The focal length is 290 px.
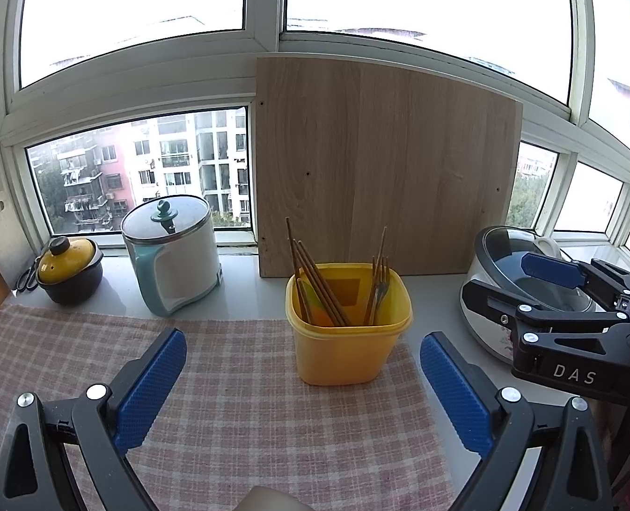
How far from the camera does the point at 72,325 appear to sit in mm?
393

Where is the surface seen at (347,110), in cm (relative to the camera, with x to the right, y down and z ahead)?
(5.7, -24.3, 43.7)

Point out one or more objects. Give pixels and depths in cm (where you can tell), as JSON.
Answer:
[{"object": "pink checked cloth", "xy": [65, 367], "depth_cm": 32.1}, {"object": "chopsticks", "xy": [316, 273], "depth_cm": 36.8}, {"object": "forks", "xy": [381, 284], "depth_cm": 37.8}, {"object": "yellow utensil bin", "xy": [348, 329], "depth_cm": 28.9}, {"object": "glass-lidded cooker", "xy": [488, 328]}]

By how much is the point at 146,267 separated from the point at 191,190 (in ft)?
0.917

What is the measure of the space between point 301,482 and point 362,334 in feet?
0.644

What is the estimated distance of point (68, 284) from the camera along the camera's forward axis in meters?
0.400

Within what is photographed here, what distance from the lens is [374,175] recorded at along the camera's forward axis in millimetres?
493

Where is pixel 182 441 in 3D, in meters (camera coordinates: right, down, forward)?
(-0.165, 0.239, 0.283)

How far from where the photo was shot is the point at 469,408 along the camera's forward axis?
0.073 m

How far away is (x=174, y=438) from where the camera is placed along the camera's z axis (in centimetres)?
28.4

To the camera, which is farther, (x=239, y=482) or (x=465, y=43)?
(x=465, y=43)

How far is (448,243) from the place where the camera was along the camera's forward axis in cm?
57.1

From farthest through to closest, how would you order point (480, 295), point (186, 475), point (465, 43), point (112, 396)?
point (465, 43), point (186, 475), point (480, 295), point (112, 396)

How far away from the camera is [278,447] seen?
0.976 ft

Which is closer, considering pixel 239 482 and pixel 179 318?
pixel 239 482

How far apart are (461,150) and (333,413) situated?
50.6 centimetres

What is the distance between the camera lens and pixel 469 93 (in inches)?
16.95

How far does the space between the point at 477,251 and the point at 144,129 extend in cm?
68.8
